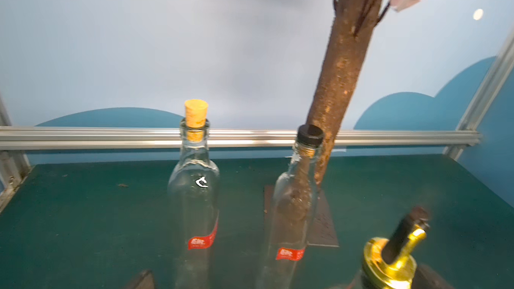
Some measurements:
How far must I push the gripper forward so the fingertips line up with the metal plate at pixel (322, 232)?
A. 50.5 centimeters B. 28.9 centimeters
B
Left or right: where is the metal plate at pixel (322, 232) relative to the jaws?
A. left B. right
B
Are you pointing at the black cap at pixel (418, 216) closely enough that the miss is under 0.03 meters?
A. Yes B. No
B
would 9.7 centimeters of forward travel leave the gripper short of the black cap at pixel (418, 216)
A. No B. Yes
A
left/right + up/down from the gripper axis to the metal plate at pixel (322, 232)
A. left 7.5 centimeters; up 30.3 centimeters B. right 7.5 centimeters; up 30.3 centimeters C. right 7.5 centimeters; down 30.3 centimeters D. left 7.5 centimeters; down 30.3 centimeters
C
